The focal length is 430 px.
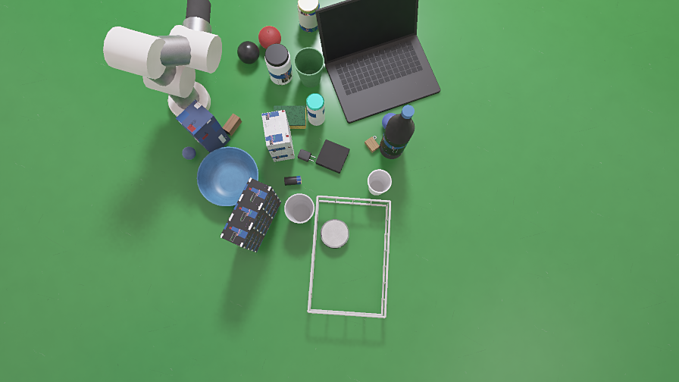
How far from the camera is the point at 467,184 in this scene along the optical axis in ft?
4.381

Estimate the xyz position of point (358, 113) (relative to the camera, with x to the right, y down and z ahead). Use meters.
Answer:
(0.059, -0.245, 1.362)

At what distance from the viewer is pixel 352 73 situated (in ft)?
4.555

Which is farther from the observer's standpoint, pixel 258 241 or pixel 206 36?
pixel 258 241

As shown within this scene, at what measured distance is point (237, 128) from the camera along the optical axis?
4.451ft

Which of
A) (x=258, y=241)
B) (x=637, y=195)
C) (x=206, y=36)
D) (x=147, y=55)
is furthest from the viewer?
(x=637, y=195)

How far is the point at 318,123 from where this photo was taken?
134.6 cm

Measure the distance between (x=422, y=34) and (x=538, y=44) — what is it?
387 mm

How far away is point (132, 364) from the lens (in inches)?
47.69

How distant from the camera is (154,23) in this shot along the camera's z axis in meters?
1.423

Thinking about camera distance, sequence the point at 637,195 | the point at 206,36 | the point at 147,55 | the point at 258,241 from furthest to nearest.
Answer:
1. the point at 637,195
2. the point at 258,241
3. the point at 206,36
4. the point at 147,55

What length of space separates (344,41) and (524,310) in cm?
97.3

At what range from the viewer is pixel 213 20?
4.692 feet

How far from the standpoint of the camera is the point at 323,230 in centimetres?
126.3

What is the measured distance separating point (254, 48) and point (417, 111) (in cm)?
55.0

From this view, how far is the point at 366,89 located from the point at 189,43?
559 mm

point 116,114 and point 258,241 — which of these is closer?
point 258,241

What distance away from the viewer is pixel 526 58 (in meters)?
1.425

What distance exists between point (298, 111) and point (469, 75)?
1.868ft

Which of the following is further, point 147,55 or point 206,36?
point 206,36

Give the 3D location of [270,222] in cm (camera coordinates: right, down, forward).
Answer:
(-20.5, 9.4, 128.9)

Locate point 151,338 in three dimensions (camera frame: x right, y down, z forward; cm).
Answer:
(-53.3, 41.9, 122.6)

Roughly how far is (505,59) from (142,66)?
1101 mm
